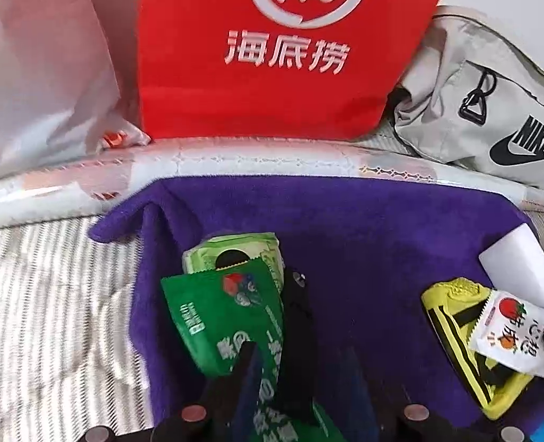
<question>Find the depth of the surface at <303, 34>. Measure in cm. Answer in a sentence.</question>
<answer>It's roughly 22 cm from the lens.</answer>
<question>Point to a white foam block.</question>
<answer><516, 266></answer>
<question>For this image, is the red Hi bag at <293, 18> less than 41 cm away from the camera? Yes or no?</question>
<answer>Yes.</answer>
<question>Where in the image can you see a grey Nike bag?</question>
<answer><484, 124></answer>
